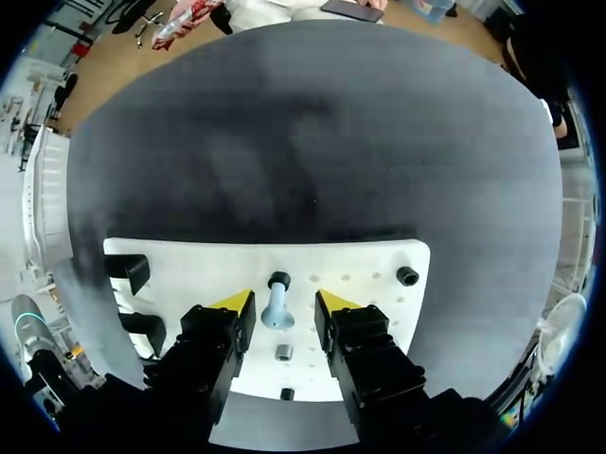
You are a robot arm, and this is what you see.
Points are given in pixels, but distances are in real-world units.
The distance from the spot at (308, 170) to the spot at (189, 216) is 3.6 inches.
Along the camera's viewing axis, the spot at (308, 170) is 4.8 inches out.
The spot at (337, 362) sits 2.7 inches from the camera.
